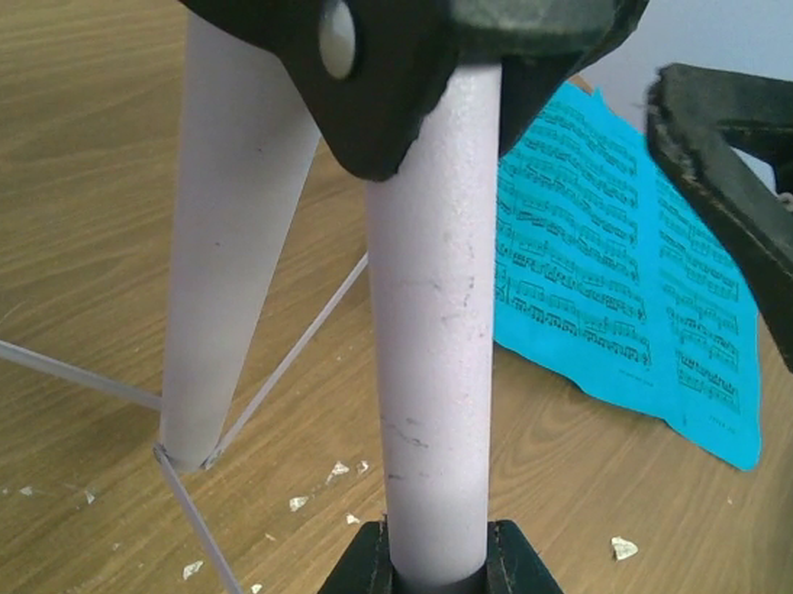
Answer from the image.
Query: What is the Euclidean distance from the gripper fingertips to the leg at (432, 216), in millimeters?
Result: 61mm
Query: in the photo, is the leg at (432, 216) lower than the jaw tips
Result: no
